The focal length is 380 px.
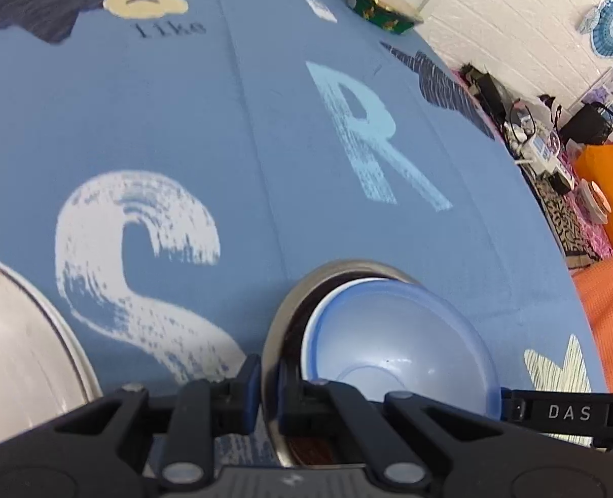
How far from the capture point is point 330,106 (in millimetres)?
375

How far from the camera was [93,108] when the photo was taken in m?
0.25

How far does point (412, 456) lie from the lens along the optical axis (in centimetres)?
6.3

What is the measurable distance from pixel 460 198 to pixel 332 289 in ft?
0.92

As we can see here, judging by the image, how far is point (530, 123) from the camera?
0.89 metres

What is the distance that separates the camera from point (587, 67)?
952 mm

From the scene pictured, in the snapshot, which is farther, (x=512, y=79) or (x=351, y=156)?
(x=512, y=79)

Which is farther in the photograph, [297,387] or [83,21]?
[83,21]

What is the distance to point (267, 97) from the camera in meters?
0.34

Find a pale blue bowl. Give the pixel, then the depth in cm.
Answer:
(391, 340), 18.6 cm

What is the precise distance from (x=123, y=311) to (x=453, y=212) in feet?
1.06

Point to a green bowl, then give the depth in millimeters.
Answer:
(385, 10), 576 millimeters

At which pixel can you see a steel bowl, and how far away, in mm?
(284, 309), 164 mm

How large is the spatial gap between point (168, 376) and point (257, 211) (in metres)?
0.13

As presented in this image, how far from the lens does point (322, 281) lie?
0.18 metres

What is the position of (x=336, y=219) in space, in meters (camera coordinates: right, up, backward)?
(0.023, 0.023, -0.291)

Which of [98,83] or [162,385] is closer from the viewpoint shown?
[162,385]

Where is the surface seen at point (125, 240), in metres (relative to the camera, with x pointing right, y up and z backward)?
(-0.108, 0.006, -0.208)

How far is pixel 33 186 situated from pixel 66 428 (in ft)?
0.64

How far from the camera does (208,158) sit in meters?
0.27
